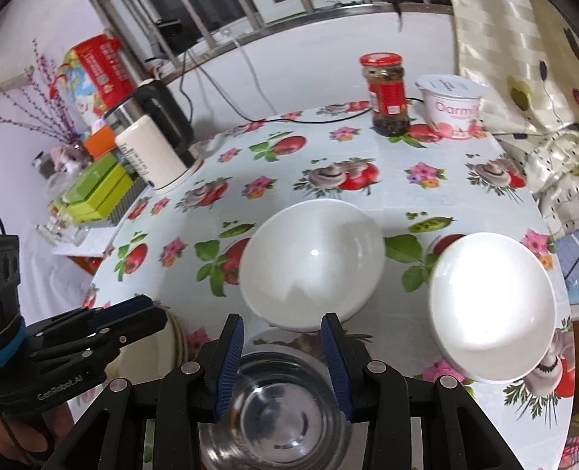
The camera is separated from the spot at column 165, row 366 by 20.3 cm.
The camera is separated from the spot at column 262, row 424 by 16.5 cm.
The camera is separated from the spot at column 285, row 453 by 14.3 cm.
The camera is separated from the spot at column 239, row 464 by 13.1 cm.
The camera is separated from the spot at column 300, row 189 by 34.1 cm.
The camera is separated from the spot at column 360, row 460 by 12.4 cm.
